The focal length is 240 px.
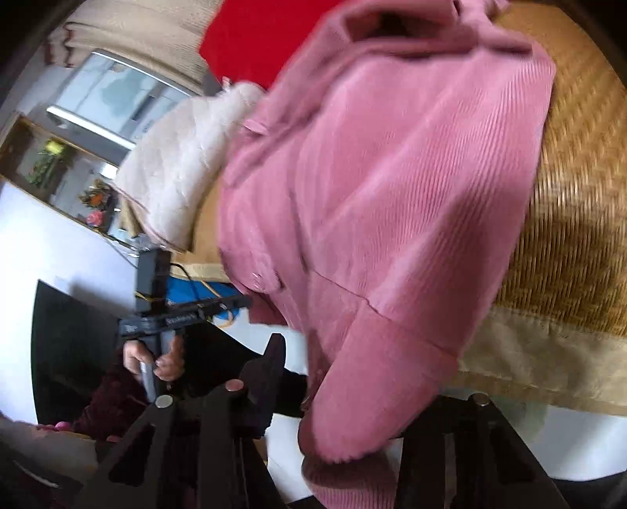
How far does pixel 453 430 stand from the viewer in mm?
58

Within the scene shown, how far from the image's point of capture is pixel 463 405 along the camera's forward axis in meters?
0.07

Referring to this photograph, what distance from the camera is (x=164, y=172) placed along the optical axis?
0.67m

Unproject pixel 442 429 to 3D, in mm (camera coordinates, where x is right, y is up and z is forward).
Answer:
(41, -51, 60)

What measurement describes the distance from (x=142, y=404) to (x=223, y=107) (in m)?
0.76

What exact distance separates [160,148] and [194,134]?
0.15 m

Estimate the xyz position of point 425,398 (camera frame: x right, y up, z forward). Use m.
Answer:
(0.034, -0.039, 0.063)

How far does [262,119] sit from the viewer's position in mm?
238

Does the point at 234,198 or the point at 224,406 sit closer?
the point at 224,406

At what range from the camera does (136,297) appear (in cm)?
22.6

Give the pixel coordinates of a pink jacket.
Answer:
(384, 188)

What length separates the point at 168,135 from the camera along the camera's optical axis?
2.268 feet

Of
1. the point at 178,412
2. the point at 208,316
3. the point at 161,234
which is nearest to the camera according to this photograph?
the point at 178,412

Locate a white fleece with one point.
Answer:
(176, 165)

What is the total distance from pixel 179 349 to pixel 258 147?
0.24 meters

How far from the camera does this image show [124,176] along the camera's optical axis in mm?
653

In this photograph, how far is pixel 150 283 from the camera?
22.1cm

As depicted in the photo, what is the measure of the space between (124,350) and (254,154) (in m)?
0.27

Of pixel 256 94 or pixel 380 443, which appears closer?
pixel 380 443

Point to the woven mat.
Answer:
[580,219]
